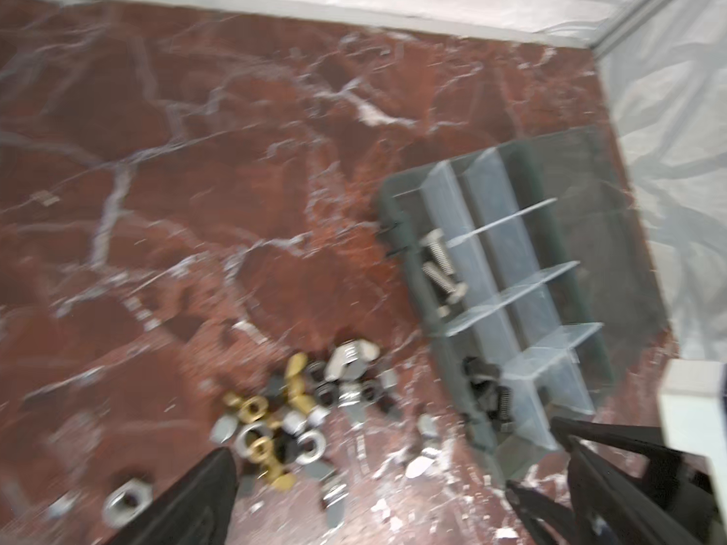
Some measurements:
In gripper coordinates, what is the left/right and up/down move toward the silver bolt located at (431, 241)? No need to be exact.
It's 3 cm to the right and 3 cm down.
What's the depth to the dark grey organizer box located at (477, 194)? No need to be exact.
39 cm.
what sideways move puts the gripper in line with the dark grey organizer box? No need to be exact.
Just about 9 cm to the right.
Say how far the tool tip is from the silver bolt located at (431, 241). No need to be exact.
Around 27 cm, I'd say.
